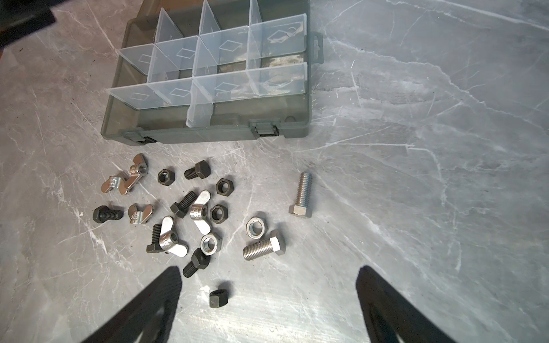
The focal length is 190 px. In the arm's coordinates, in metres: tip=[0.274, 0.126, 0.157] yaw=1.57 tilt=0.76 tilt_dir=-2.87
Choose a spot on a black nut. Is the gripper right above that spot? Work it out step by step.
Black nut: at (219, 298)
Going straight down, the gripper lands at: (296, 243)
Error right in the picture ~ -0.087 m
Error up in the picture ~ -0.054 m
Picture right, in the arm's axes = (cos(yaw), sin(yaw)) = (cos(1.57), sin(1.57)) = (0.001, 1.000)
Picture up, in the arm's axes = (-sin(yaw), cos(yaw)) = (-1.000, 0.001)
Move = error right * picture right + error up * picture up = -0.087 * (0.001, 1.000) + (-0.054) * (-1.000, 0.001) = (0.054, -0.087) m
Goal = tip + move = (0.274, 0.126) + (0.054, -0.087) = (0.328, 0.039) m
Distance to move = sqrt(0.054**2 + (-0.087)**2) = 0.102 m
Lined up (within 0.02 m)? 0.102 >= 0.02, so no
